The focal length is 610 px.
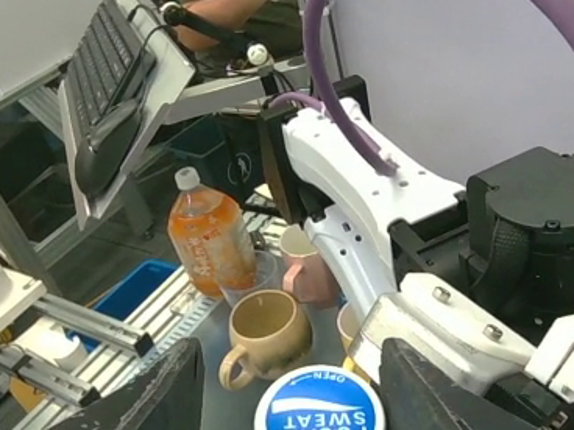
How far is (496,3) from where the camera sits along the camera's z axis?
24.01 inches

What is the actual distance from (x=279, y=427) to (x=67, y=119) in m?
0.765

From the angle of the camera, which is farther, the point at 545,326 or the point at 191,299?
the point at 191,299

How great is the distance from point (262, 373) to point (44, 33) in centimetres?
187.8

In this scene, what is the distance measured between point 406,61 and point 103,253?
2.038 metres

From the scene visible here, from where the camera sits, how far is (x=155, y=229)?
2.567m

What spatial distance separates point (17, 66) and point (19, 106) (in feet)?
1.402

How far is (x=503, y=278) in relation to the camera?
246mm

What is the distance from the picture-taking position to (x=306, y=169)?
48.7 cm

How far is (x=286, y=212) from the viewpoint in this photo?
1.807 ft

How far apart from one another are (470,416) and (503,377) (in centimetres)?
8.8

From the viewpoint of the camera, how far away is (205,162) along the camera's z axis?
2476mm

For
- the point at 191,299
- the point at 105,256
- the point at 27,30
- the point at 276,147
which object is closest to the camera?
the point at 276,147

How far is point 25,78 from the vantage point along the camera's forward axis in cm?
218.8

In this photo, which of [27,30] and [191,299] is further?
[27,30]

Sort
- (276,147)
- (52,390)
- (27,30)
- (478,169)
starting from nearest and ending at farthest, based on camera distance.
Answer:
(276,147), (478,169), (52,390), (27,30)

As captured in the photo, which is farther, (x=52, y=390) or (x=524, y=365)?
(x=52, y=390)

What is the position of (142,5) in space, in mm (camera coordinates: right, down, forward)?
(-175, -253, 763)

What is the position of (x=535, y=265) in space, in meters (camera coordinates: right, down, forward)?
(0.095, 0.020, 0.232)

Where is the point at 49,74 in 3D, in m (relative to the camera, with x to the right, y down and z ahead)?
(-0.852, -0.502, 2.234)

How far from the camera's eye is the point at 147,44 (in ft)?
2.196

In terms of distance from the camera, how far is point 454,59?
66.9cm

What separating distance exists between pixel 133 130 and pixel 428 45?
1.077ft
